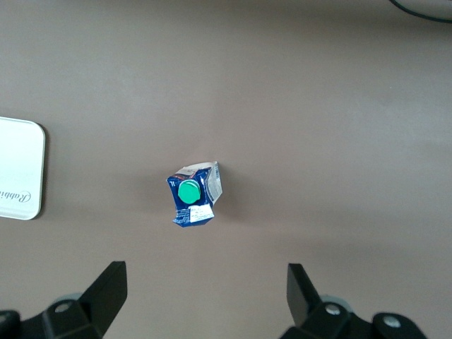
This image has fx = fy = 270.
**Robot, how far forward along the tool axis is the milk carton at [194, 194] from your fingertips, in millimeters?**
Approx. 240 mm.

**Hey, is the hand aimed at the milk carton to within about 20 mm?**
no

